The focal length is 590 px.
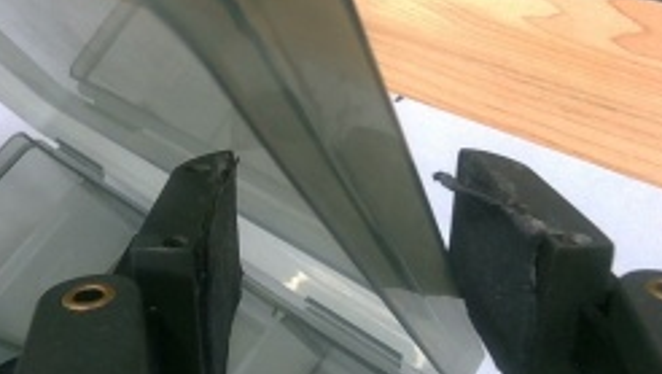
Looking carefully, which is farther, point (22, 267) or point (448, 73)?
point (448, 73)

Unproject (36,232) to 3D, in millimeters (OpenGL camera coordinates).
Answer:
(-103, -16, -199)

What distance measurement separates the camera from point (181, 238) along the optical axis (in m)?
0.074

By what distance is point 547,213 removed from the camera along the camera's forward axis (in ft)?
0.282

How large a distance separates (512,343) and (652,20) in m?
0.225

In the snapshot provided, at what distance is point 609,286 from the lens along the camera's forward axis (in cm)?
7.9

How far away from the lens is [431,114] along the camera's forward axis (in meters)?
0.235

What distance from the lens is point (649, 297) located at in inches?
2.90

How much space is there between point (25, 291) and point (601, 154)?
221mm

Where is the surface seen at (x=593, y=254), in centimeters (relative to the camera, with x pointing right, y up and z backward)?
(3.4, -0.9, -7.8)

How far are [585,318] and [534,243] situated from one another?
1.2 cm

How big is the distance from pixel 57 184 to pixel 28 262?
5.6 centimetres

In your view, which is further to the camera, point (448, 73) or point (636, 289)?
point (448, 73)

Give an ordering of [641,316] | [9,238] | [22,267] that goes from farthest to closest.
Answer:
[9,238] → [22,267] → [641,316]

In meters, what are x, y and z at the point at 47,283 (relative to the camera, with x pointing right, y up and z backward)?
(-0.105, -0.036, -0.209)

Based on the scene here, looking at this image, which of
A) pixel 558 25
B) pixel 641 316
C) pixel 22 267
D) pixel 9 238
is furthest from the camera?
pixel 558 25

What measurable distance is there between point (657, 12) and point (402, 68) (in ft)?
0.363

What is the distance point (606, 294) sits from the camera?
80 millimetres

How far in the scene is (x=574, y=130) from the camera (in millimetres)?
240

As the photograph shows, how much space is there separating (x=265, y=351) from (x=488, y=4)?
208mm

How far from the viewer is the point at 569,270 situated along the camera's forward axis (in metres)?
0.079

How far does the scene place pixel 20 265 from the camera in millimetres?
197

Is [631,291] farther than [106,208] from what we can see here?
No
